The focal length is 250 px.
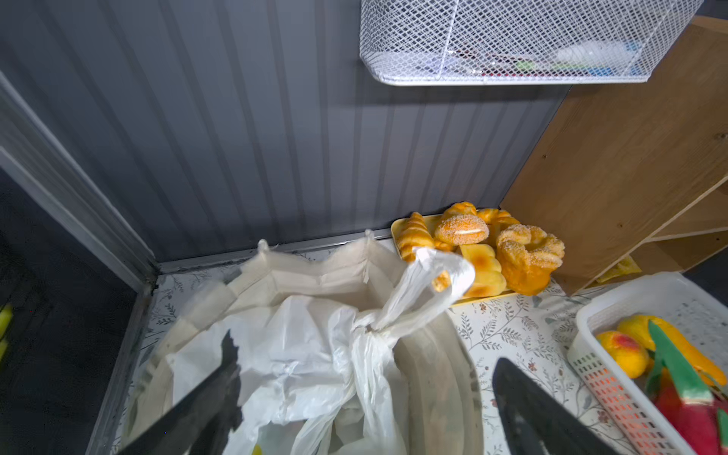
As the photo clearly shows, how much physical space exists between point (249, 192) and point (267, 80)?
0.195m

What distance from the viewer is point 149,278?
0.495 metres

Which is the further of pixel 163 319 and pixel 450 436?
pixel 163 319

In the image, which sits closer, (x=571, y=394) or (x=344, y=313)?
(x=344, y=313)

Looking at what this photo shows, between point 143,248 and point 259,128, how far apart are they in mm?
338

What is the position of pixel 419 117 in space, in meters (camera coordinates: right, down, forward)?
(0.098, -0.183, 0.451)

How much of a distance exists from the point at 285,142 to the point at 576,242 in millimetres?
575

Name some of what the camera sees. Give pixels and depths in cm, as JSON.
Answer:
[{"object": "plastic bag", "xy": [315, 355], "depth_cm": 24.3}]

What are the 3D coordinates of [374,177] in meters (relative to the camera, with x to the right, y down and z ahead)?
(0.021, -0.096, 0.521)

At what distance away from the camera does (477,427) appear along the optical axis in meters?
0.172

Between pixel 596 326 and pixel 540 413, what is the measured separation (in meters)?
0.515

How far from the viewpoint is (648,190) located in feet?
1.273

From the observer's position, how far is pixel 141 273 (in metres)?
0.495

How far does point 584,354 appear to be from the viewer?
15.36 inches

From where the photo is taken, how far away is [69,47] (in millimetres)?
283

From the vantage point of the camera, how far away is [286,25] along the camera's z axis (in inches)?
12.47

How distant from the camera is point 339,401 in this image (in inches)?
9.64

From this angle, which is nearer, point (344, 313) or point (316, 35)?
point (344, 313)
